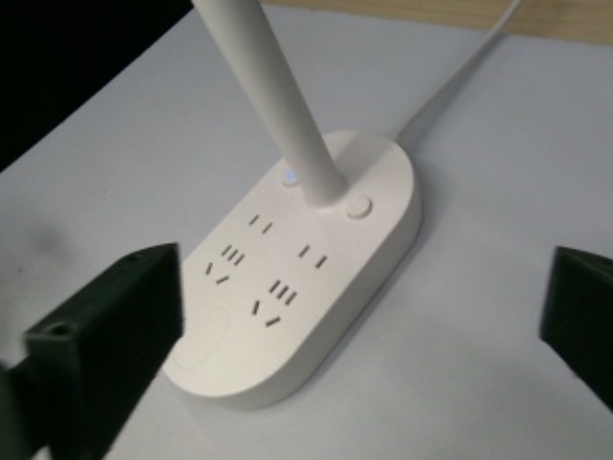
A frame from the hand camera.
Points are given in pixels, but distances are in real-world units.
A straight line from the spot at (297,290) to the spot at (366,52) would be 237 mm long.
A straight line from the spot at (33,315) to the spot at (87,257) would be 57 mm long.
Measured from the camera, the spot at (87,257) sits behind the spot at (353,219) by 119 mm.
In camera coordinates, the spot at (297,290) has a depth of 211 mm.
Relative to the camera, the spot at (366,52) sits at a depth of 352 mm.
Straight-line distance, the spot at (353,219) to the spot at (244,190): 119 mm.
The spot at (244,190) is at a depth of 315 mm.
